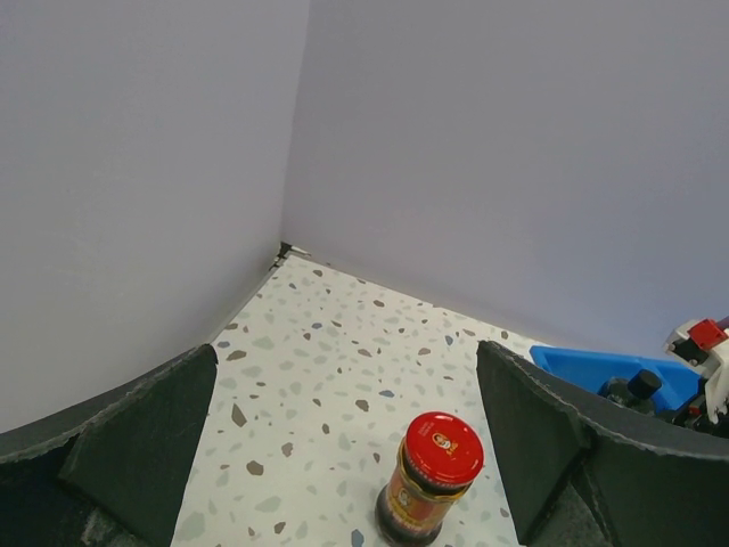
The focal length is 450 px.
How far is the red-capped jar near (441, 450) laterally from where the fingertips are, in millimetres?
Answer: right by 64
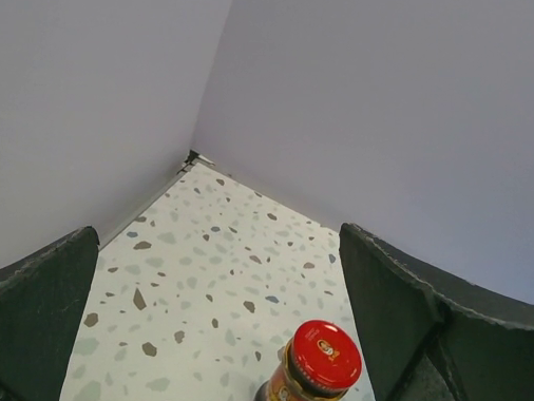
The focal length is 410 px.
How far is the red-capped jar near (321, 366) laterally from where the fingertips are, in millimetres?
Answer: right by 77
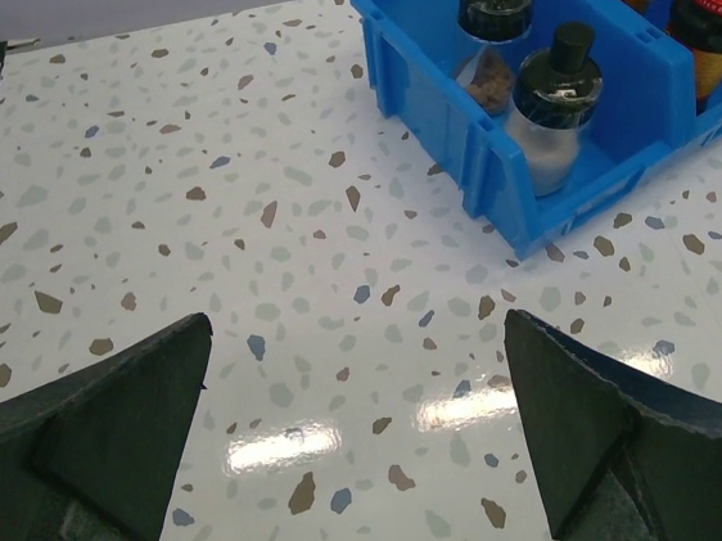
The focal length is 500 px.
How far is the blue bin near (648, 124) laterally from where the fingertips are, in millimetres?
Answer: right by 212
